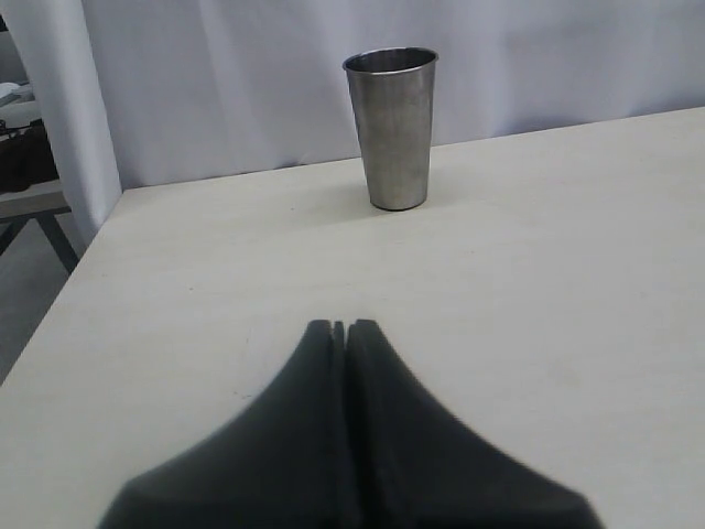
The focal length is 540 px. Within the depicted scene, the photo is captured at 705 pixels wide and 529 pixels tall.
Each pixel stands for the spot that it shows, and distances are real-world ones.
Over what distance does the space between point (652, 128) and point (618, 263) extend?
0.28 m

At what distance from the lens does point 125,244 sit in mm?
567

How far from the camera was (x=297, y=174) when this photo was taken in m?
0.66

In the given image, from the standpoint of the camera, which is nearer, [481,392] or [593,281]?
[481,392]

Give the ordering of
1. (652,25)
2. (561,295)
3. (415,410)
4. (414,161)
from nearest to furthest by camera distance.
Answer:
(415,410) → (561,295) → (414,161) → (652,25)

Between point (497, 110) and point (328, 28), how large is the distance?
0.755 ft

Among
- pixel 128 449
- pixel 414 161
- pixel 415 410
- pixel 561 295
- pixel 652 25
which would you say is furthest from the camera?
pixel 652 25

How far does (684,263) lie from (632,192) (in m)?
0.12

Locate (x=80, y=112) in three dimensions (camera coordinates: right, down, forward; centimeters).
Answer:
(-29.6, -13.9, 60.0)

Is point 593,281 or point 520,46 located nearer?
point 593,281

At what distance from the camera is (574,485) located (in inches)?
11.18

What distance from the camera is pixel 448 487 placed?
5.9 centimetres

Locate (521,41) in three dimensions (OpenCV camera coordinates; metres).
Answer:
(0.198, -0.229, 0.632)

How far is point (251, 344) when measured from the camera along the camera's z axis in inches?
16.04

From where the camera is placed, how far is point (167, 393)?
376 millimetres

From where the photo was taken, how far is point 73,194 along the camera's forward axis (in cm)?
64.0

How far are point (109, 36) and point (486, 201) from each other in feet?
1.44

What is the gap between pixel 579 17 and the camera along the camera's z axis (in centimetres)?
62.3

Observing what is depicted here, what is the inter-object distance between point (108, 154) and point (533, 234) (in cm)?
48.9

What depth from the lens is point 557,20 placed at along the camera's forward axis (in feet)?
2.04

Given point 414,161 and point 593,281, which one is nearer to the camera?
point 593,281

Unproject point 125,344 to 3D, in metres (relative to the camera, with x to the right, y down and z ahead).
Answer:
(-0.177, 0.082, 0.428)

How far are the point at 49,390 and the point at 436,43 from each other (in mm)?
513
